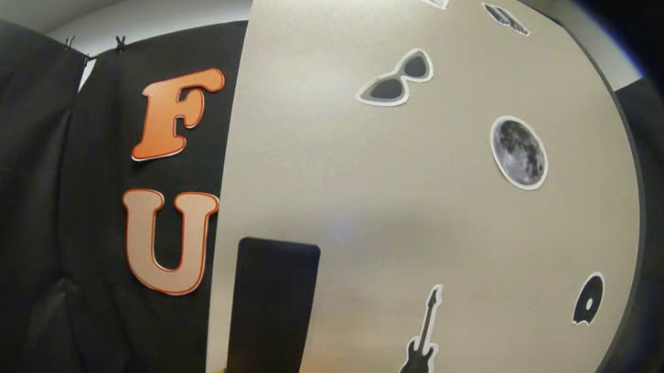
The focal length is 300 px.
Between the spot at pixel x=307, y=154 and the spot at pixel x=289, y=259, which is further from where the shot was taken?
The spot at pixel x=307, y=154

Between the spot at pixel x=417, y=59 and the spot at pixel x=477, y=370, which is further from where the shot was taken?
The spot at pixel x=417, y=59

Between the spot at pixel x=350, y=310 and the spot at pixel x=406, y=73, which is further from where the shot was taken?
The spot at pixel x=406, y=73

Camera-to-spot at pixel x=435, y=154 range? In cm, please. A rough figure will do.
19 cm

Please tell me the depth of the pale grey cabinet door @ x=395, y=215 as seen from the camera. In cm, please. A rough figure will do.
18 cm

